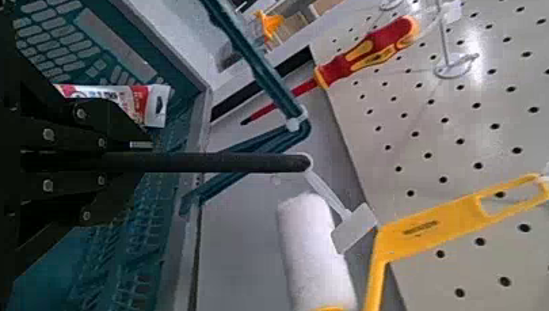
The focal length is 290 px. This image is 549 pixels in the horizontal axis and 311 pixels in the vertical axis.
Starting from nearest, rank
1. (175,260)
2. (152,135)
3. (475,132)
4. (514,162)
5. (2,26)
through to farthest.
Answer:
(2,26) < (175,260) < (514,162) < (475,132) < (152,135)

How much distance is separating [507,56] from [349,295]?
27.5 centimetres

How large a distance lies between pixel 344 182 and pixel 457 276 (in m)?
0.147

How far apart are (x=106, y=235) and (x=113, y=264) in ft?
0.178

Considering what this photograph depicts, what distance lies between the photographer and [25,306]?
0.234 meters

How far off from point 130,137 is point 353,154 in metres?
0.247

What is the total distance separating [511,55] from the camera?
281 millimetres

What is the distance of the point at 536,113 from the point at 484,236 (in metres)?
0.115

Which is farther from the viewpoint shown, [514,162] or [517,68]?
[517,68]

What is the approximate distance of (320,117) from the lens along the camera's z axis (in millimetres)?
419

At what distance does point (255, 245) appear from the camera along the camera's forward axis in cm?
36.9

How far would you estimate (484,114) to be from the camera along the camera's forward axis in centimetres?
26.5

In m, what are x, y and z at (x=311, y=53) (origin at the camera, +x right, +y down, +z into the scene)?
(0.063, -0.176, 0.509)

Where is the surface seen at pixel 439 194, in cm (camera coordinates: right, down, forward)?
(14.2, 3.4, 25.2)

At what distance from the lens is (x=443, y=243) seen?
231mm

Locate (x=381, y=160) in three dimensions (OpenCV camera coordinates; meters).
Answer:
(0.110, 0.006, 0.301)

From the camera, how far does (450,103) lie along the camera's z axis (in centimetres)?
29.0

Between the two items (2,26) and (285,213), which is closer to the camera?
(2,26)

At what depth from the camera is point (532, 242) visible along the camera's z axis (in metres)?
0.202

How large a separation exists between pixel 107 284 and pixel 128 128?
0.558 ft

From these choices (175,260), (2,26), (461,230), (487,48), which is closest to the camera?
(2,26)

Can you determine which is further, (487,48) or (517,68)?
(487,48)

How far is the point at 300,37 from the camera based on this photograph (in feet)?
1.753
